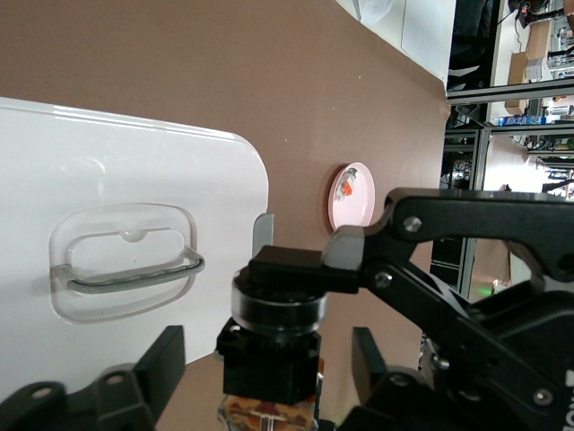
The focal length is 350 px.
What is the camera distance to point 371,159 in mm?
878

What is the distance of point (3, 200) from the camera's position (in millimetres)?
223

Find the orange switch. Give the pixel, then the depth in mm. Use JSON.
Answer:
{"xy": [271, 412], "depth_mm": 152}

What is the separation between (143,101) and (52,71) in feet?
0.32

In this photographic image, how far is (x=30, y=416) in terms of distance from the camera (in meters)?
0.10

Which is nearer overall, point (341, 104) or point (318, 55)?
point (318, 55)

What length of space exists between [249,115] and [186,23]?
15.7cm

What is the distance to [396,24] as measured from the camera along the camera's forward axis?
90.1cm

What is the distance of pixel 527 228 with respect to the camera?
12.5cm

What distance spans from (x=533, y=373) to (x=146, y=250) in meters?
0.28

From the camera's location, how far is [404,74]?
0.96 m

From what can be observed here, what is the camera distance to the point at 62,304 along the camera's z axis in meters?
0.26

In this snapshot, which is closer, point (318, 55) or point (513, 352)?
point (513, 352)

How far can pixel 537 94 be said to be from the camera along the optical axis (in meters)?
1.04

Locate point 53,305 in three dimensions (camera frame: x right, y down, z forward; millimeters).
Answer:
(-174, 63, 253)

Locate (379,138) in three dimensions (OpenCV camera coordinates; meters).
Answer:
(0.233, -0.208, 0.897)

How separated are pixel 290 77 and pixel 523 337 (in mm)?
587

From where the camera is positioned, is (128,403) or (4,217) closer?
(128,403)
